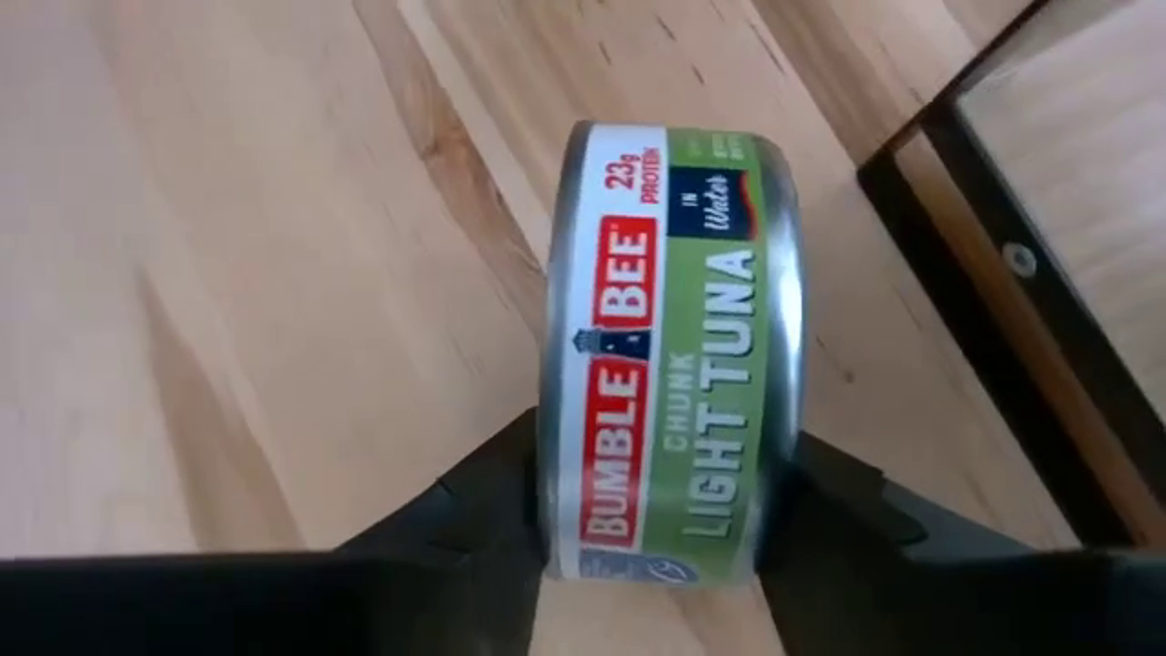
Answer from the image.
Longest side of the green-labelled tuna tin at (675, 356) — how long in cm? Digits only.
6.9
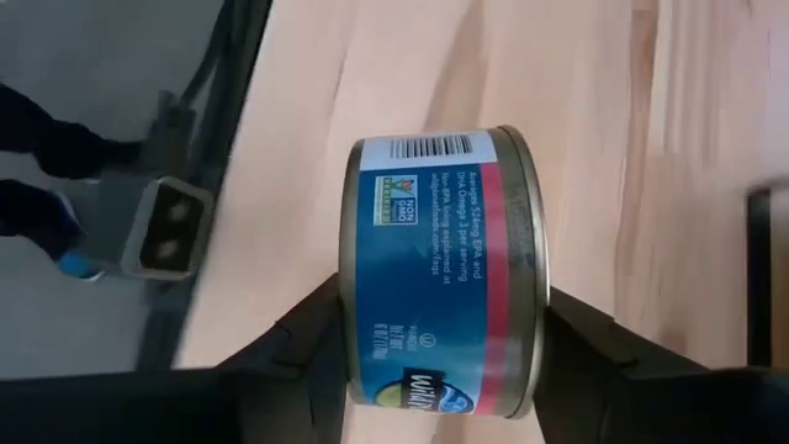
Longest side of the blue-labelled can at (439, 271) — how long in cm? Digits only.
6.8
